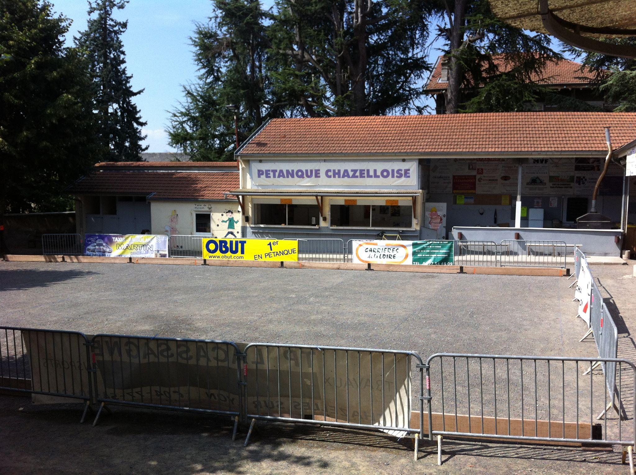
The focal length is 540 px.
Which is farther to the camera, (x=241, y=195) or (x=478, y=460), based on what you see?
(x=241, y=195)

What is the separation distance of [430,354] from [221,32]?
38.2m

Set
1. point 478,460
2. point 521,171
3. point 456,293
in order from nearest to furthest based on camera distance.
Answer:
point 478,460 < point 456,293 < point 521,171

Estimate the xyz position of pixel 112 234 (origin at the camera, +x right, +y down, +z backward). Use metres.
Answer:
(-9.79, -0.16, -25.70)

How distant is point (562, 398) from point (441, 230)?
1873 centimetres

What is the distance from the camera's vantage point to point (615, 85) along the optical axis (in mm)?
28312

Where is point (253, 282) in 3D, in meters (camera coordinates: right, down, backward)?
(-2.06, 1.45, -17.33)

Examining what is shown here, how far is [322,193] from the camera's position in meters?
24.5

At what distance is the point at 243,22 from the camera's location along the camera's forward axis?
3988 centimetres

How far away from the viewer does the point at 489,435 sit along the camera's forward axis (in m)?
5.89

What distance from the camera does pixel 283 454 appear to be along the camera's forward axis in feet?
19.1

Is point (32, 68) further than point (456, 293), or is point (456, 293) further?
point (32, 68)

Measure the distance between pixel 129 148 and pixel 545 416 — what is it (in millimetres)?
48955

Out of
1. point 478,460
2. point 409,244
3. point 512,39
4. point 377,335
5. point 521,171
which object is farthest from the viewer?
point 512,39

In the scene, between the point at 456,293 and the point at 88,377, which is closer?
the point at 88,377

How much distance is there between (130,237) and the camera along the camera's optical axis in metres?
23.0

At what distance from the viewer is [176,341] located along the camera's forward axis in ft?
22.1

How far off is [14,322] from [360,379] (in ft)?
29.3

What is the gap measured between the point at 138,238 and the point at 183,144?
1988 cm

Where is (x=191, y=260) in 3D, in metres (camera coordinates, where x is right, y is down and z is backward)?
(-5.14, 0.93, -21.89)

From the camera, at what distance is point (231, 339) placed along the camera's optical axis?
33.6 ft

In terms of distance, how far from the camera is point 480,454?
5793mm

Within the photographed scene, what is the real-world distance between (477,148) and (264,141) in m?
10.1
